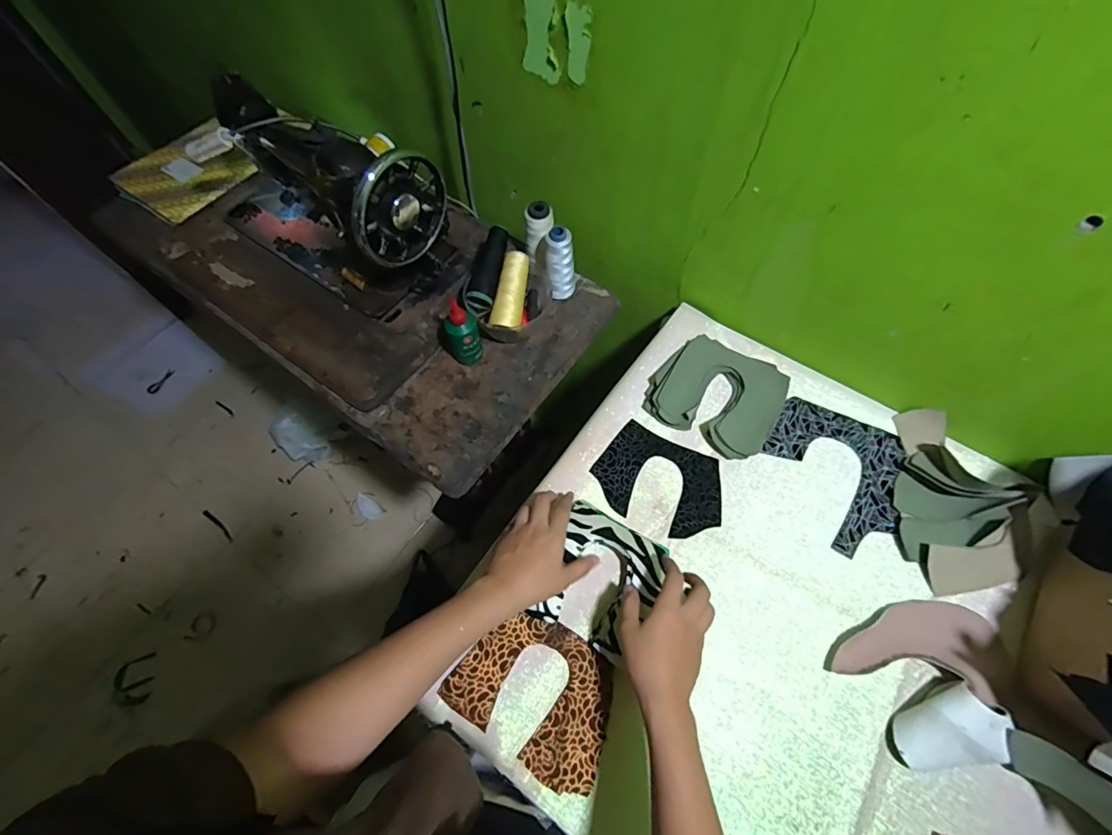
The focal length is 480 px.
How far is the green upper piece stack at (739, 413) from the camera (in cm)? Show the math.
Opposite edges: (661, 365), (774, 427)
Physical size: about 16.9 cm
Size in the image = sqrt((774 - 661)^2 + (427 - 365)^2) = 129 px
Distance = focal length * physical size / size in the image = 480 * 16.9 / 129 = 62.9 cm
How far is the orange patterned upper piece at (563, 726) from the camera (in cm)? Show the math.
Opposite edges: (451, 671), (593, 787)
Physical size: about 19.2 cm
Size in the image = sqrt((593 - 451)^2 + (787 - 671)^2) = 183 px
Distance = focal length * physical size / size in the image = 480 * 19.2 / 183 = 50.4 cm
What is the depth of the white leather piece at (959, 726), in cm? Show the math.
Opposite edges: (890, 726), (1013, 726)
Physical size: about 11.7 cm
Size in the image = 1013 - 890 = 123 px
Distance = focal length * physical size / size in the image = 480 * 11.7 / 123 = 45.7 cm
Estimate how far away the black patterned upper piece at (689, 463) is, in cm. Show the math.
Opposite edges: (592, 465), (720, 524)
Physical size: about 17.6 cm
Size in the image = sqrt((720 - 592)^2 + (524 - 465)^2) = 141 px
Distance = focal length * physical size / size in the image = 480 * 17.6 / 141 = 59.9 cm
